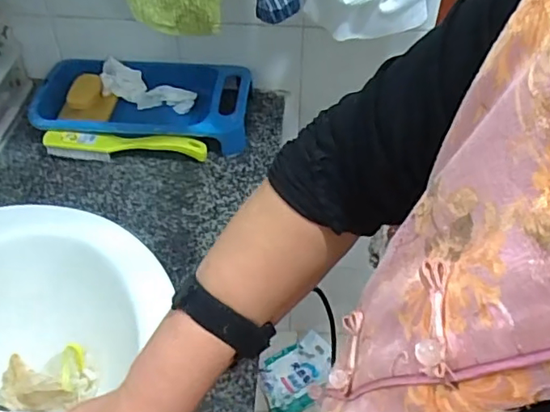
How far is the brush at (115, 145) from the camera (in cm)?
79.6
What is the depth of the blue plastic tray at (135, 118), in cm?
85.9
